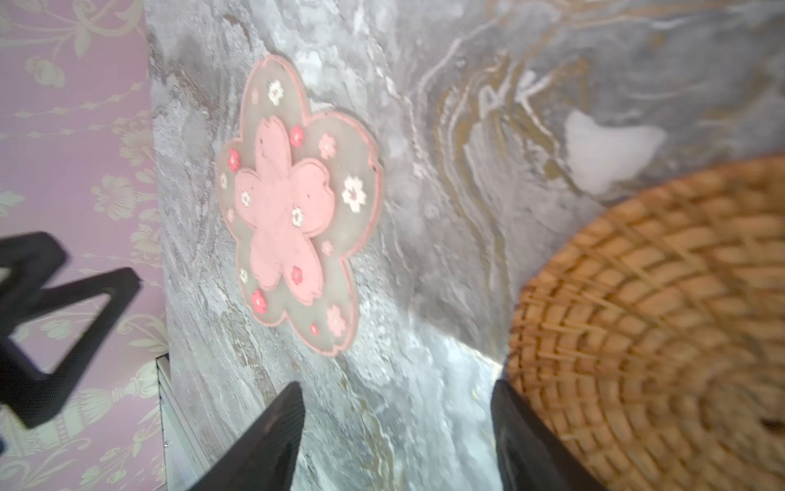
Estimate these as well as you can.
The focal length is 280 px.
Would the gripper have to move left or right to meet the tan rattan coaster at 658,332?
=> Right.
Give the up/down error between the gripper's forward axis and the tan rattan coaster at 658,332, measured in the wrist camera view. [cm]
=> Up by 4.0 cm.
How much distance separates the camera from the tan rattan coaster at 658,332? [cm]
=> 6.5 cm.
